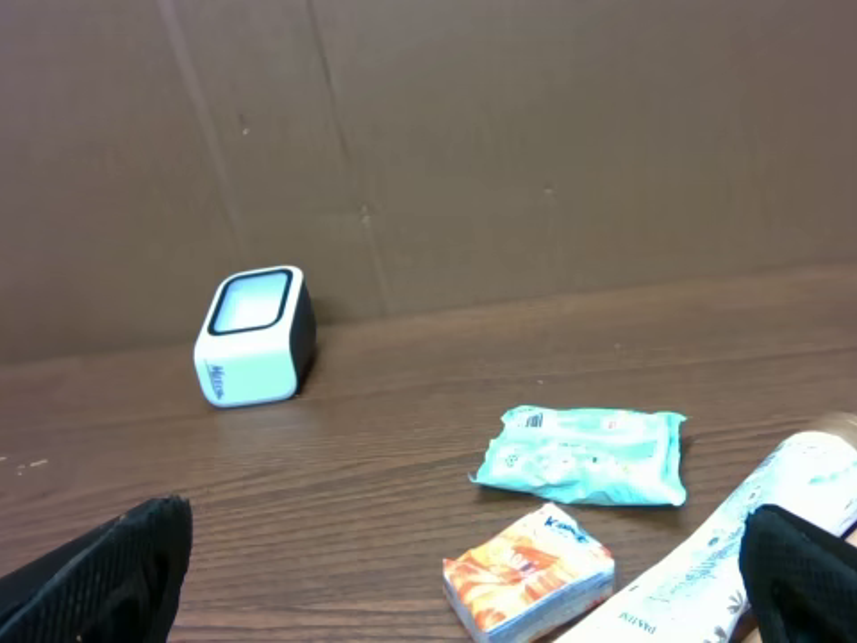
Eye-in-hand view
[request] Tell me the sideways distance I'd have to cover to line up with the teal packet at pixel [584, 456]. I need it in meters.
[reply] Right by 0.070 m.
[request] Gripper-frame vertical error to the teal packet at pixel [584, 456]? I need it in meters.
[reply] Down by 0.149 m.
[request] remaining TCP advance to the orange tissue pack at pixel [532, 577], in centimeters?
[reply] 12.4 cm.
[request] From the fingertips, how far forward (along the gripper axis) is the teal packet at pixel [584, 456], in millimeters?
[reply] 212 mm.
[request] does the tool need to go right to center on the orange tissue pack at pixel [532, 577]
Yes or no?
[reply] Yes.
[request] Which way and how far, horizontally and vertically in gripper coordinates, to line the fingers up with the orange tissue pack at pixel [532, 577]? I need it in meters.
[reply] Right by 0.030 m, down by 0.151 m.
